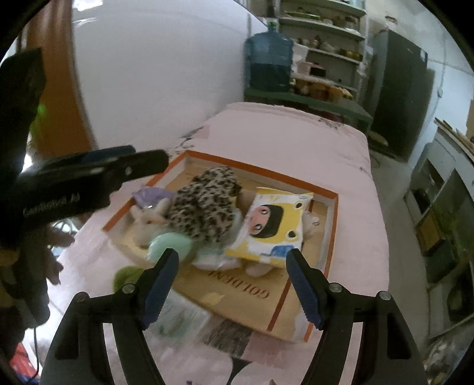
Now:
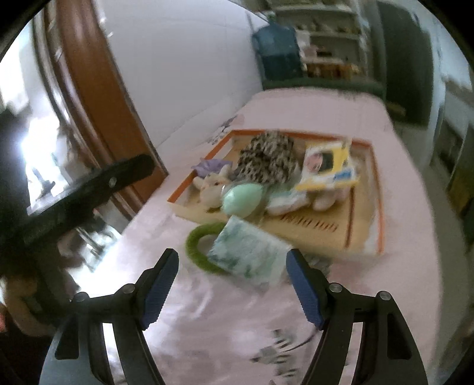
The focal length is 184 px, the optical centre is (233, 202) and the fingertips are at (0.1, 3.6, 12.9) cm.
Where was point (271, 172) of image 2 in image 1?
[204, 225]
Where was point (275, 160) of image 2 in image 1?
[209, 215]
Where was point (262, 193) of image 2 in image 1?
[189, 248]
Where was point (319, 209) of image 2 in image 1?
[251, 275]
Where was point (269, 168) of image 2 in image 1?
[203, 220]
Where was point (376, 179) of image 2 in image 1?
[331, 244]
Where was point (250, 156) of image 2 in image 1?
[187, 200]
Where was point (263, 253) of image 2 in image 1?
[177, 317]
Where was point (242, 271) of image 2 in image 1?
[156, 329]
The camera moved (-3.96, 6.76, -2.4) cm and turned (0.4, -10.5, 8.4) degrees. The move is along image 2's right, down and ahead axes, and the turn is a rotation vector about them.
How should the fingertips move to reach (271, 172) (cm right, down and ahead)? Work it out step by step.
Same point in image 1: (204, 225)
Lens distortion: small
Without the rotation = (204, 225) rotated by (-0.4, 10.5, -8.4) degrees = (242, 228)
Shift in y = 228 - 172 = 56 px
Pixels from centre = 228 - 202 = 26 px
Depth = (focal length * move down - pixels from centre * move ahead) / shift = (184 * 6.76 - 26 * (-2.4)) / 56 = (1243.84 - (-62.4)) / 56 = 1306.24 / 56 = 23.3 cm
Right of the camera: about 4.9 cm
Down from the camera: about -3.9 cm
Offset = (right, down, depth) - fingertips = (4.9, -3.9, 23.3) - (0.1, 3.6, 12.9) = (4.8, -7.5, 10.4) cm
Is that point where the fingertips would close? no
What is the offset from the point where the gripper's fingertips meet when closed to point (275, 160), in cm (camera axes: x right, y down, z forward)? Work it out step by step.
Same point in image 1: (209, 215)
Lens distortion: small
Without the rotation = (209, 215) rotated by (-0.4, 10.5, -8.4) degrees = (245, 217)
Shift in y = 217 - 160 = 57 px
Pixels from centre = 217 - 202 = 15 px
Depth = (focal length * move down - pixels from centre * move ahead) / shift = (184 * 6.76 - 15 * (-2.4)) / 57 = (1243.84 - (-36)) / 57 = 1279.84 / 57 = 22.5 cm
Right of the camera: about 5.3 cm
Down from the camera: about -5.4 cm
Offset = (right, down, depth) - fingertips = (5.3, -5.4, 22.5) - (0.1, 3.6, 12.9) = (5.2, -9.0, 9.6) cm
Is that point where the fingertips would close? no
